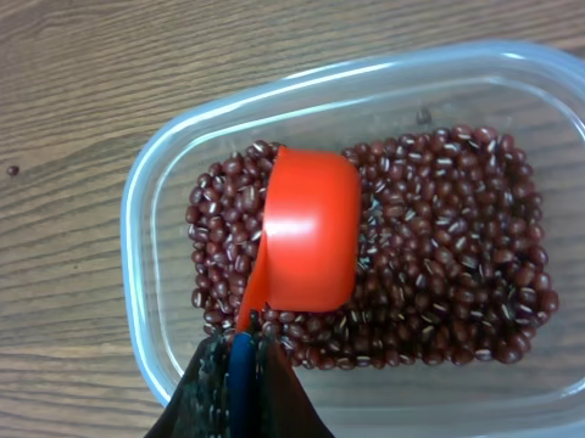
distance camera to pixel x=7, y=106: 24cm
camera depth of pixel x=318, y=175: 14cm
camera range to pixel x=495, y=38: 19cm
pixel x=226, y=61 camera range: 21cm
